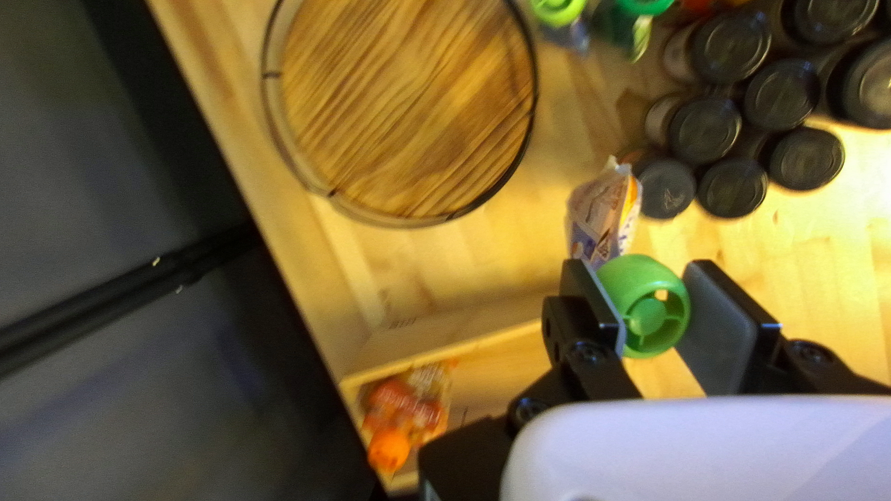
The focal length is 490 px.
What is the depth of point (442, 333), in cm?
47.2
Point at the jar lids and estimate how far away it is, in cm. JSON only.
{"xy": [733, 188], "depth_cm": 32.7}
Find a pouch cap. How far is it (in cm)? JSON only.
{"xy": [656, 288], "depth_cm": 14.3}
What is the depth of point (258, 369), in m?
0.68
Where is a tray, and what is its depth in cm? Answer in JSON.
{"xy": [409, 93], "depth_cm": 42.6}
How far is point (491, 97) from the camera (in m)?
0.41
